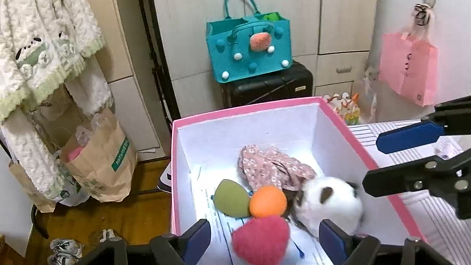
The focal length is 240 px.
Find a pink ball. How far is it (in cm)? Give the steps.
Position in the image: (260, 242)
Edge pixels: (233, 248), (289, 238)
Span in pixels = sqrt((289 - 233)**2 + (248 - 238)**2) = 57 px
Actual span ~ 5.8 cm
Distance from the camera = focal length * actual span / span in pixels = 240 * 5.8 / 57 = 24.4 cm
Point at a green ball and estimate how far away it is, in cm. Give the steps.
Position in the image: (231, 198)
Edge pixels: (226, 215), (241, 186)
Span in pixels = sqrt((241 - 226)**2 + (215 - 186)**2) = 33 px
Actual span ~ 3.8 cm
Distance from the camera = focal length * actual span / span in pixels = 240 * 3.8 / 33 = 27.6 cm
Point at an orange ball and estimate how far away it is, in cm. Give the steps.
Position in the image: (269, 200)
Edge pixels: (249, 202), (286, 199)
Span in pixels = sqrt((286 - 249)**2 + (202 - 199)**2) = 37 px
Actual span ~ 4.1 cm
Distance from the camera = focal length * actual span / span in pixels = 240 * 4.1 / 37 = 26.6 cm
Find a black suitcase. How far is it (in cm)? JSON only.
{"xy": [291, 83], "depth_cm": 85.4}
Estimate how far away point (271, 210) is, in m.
0.250
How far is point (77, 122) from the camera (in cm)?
87.5
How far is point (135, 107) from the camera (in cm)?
102.6
